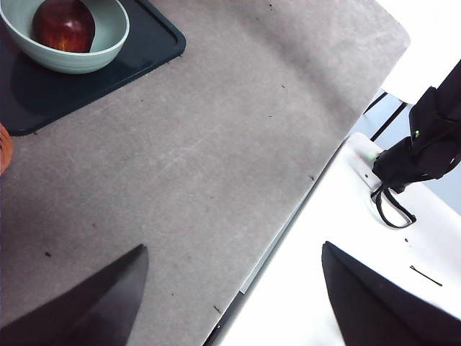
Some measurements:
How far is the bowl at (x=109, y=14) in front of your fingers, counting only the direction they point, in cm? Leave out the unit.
31.6
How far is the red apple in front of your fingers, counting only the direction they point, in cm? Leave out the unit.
25.4
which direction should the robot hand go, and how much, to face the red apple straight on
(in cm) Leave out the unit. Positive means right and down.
-17.4, -9.5
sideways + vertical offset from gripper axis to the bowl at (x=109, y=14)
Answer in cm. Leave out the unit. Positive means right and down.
-14.7, -11.1
